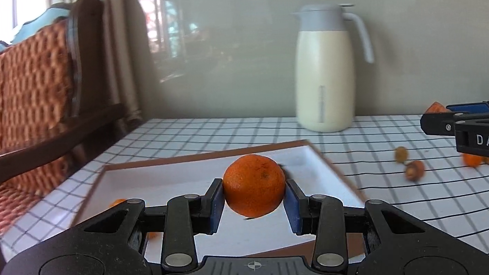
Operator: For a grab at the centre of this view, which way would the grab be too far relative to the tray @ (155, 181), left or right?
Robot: Right.
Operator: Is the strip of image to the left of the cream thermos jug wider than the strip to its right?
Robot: Yes.
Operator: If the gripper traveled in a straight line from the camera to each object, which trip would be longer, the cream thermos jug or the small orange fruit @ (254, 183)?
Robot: The cream thermos jug.
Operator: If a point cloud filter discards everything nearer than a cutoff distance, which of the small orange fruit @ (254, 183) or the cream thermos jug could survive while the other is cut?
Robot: The cream thermos jug.
